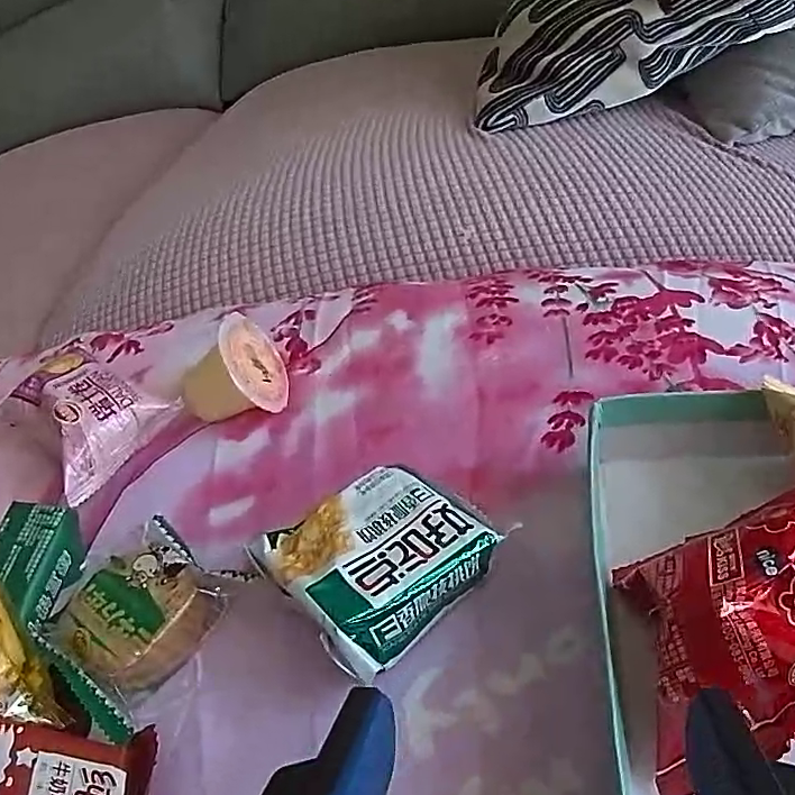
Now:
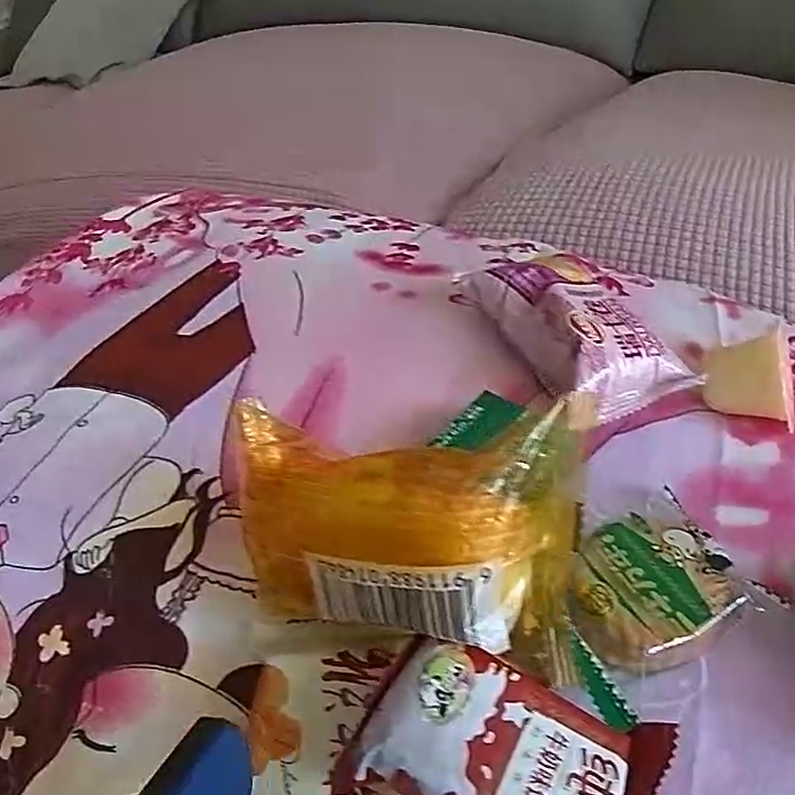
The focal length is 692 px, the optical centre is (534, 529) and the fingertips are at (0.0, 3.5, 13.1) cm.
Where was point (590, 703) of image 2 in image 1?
[96, 729]
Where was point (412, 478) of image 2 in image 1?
out of view
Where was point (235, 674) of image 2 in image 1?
out of view
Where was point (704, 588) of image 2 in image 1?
[161, 599]
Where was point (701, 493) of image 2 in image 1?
[193, 507]
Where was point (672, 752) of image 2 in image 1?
[156, 749]
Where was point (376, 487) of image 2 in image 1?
out of view
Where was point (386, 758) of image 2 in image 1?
out of view
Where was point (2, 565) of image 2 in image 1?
out of view
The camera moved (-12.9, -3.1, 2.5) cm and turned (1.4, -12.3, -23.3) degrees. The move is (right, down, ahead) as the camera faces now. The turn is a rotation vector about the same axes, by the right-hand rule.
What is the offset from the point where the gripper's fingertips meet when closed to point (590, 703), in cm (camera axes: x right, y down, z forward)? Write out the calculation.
In image 1: (96, 729)
Lens distortion: too large to triangulate
Depth by eye ≈ 18.5 cm
Right of the camera = (x - centre x) × depth / focal length = (590 - 534) × 18.5 / 692 = 1.5 cm
Down from the camera = (y - centre y) × depth / focal length = (703 - 529) × 18.5 / 692 = 4.7 cm
Offset = (right, down, depth) - fingertips = (1.5, 4.7, 18.5) - (0.0, 3.5, 13.1) = (1.5, 1.2, 5.4) cm
Between the fingers? no
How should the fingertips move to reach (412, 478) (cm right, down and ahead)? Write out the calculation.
In image 1: out of view, so can't triangulate
Depth by eye ≈ 15.2 cm
Right of the camera = (x - centre x) × depth / focal length = (412 - 534) × 15.2 / 692 = -2.7 cm
Down from the camera = (y - centre y) × depth / focal length = (478 - 529) × 15.2 / 692 = -1.1 cm
Offset = (right, down, depth) - fingertips = (-2.7, -1.1, 15.2) - (0.0, 3.5, 13.1) = (-2.7, -4.6, 2.1) cm
Between the fingers? no
